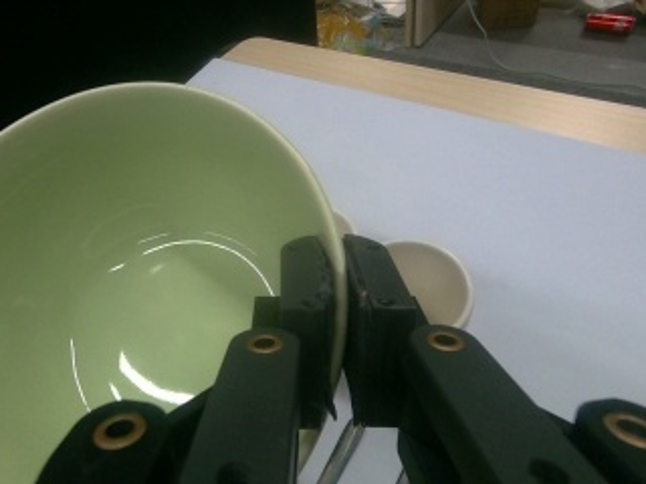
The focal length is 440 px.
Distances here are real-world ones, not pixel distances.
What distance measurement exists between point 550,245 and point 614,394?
0.103 m

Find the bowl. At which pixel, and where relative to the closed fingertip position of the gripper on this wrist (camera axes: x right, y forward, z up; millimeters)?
(95, 303), offset (-87, 49, -17)

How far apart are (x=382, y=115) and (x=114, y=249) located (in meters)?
0.323

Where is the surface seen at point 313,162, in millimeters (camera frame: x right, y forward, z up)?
(-9, 399, 72)

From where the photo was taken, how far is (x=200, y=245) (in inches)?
6.59

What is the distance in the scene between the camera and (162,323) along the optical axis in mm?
164

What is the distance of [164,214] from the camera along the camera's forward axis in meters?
0.163

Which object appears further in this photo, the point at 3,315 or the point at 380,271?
the point at 3,315

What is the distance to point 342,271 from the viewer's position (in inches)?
3.59

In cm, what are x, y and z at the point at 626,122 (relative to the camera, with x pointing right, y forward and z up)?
(26.9, 40.9, 10.7)

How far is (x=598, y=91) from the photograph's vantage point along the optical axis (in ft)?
4.815

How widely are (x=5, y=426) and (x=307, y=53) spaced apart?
52.9 centimetres

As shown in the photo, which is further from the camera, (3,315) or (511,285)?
(511,285)

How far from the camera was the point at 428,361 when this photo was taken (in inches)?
2.60

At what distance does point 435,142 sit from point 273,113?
0.169m

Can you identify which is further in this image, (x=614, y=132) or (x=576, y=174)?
(x=614, y=132)

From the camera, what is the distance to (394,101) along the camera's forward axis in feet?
1.446

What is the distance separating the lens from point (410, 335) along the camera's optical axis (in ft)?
0.240
